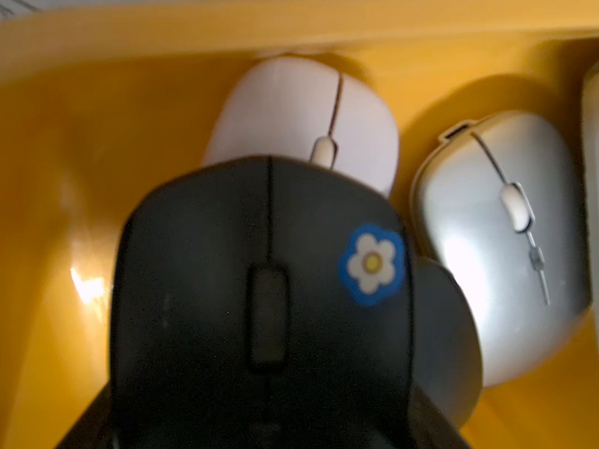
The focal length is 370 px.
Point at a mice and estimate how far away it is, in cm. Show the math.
Location: (497, 206)
Edge pixels: (460, 124), (562, 344)
Span in pixels = √((562 − 460)² + (344 − 124)²) = 242 px
Physical span ≈ 8.0 cm
Depth = focal length × physical span / span in pixels = 370 × 8.0 / 242 = 12.2 cm
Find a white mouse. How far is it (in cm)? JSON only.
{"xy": [300, 111], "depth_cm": 9.3}
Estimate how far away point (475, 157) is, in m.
0.112
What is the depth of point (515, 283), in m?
0.116
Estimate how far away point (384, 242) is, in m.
0.067
